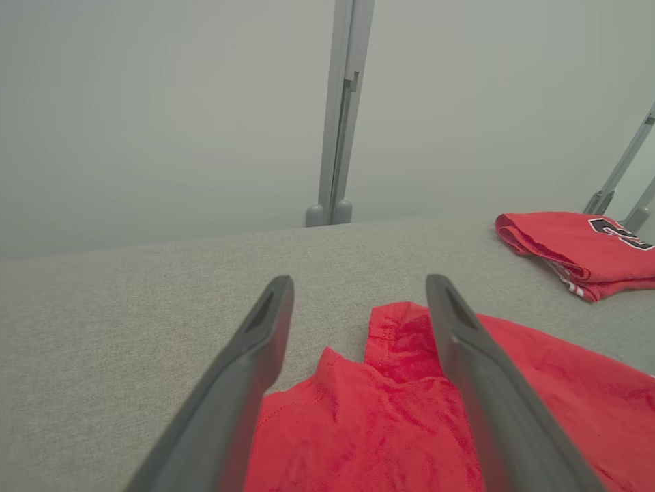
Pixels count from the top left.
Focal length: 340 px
Point (305, 97) — depth?
(A) 202 cm
(B) 60 cm
(C) 33 cm
(D) 110 cm
B

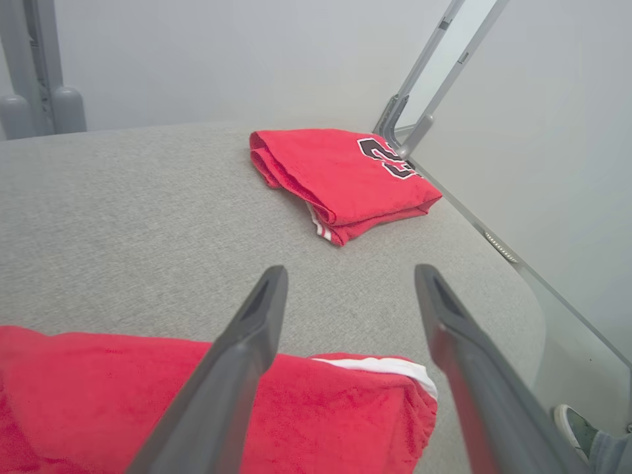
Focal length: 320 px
Point (284, 60) — depth?
(A) 10 cm
(B) 39 cm
(C) 19 cm
(D) 77 cm
D

